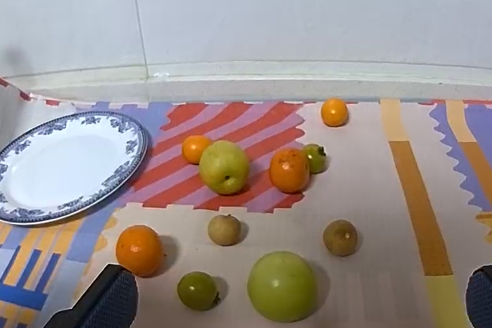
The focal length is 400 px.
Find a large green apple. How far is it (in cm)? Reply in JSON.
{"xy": [282, 286], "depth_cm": 25.1}
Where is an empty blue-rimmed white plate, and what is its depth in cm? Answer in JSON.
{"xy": [0, 201], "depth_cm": 34.4}
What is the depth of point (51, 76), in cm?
51.0
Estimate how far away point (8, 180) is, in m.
0.38
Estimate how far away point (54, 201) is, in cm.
36.0
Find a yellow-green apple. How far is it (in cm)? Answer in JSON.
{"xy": [224, 166], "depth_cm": 35.7}
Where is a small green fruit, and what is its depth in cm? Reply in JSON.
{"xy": [197, 289], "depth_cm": 26.2}
